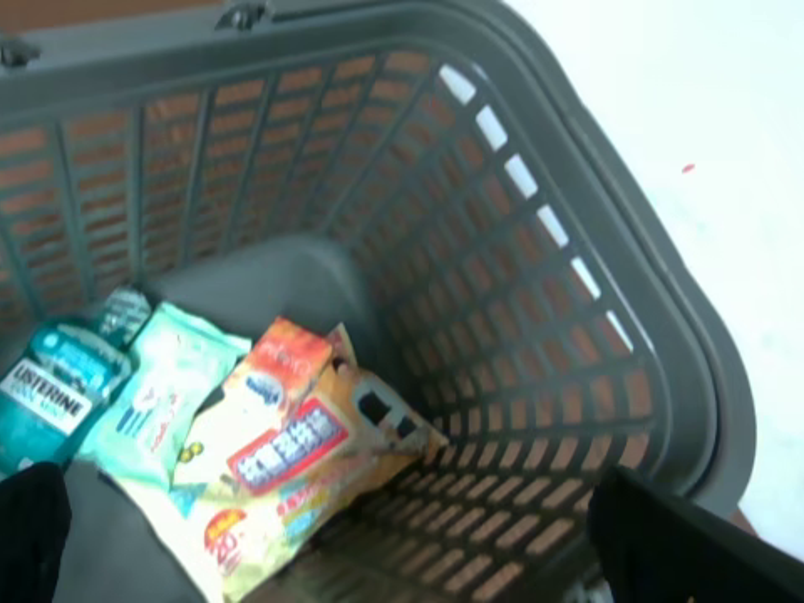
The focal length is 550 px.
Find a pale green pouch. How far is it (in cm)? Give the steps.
Position in the image: (185, 354)
Endpoints: (114, 476), (205, 320)
Size in pixels = √((205 − 114)² + (476 − 320)²) = 181 px
Physical size ≈ 12.6 cm
Depth = focal length × physical size ÷ size in pixels = 550 × 12.6 ÷ 181 = 38.3 cm
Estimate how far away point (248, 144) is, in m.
0.318
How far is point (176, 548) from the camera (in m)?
0.343
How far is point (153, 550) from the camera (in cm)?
37.9
